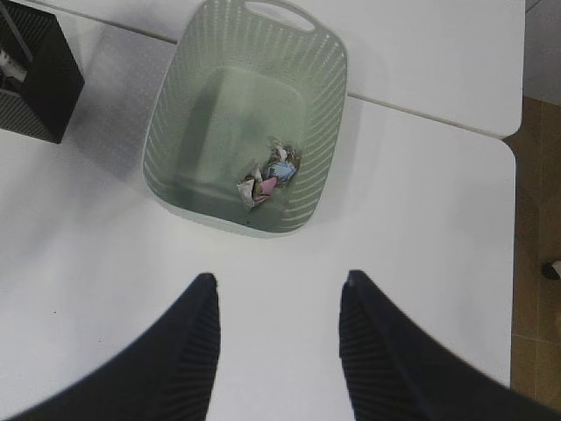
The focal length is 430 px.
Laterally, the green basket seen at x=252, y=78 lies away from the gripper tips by 2.2 cm left.
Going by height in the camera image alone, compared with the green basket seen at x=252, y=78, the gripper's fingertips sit lower.
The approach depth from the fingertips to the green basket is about 39.0 cm.
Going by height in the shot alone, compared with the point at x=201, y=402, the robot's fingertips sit higher.
